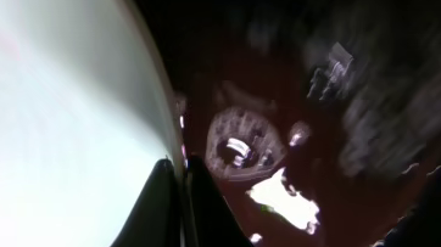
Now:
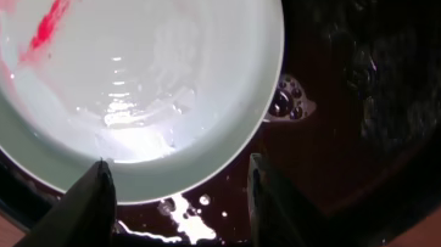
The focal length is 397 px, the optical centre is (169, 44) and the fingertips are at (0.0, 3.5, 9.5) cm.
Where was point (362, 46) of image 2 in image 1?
[313, 35]
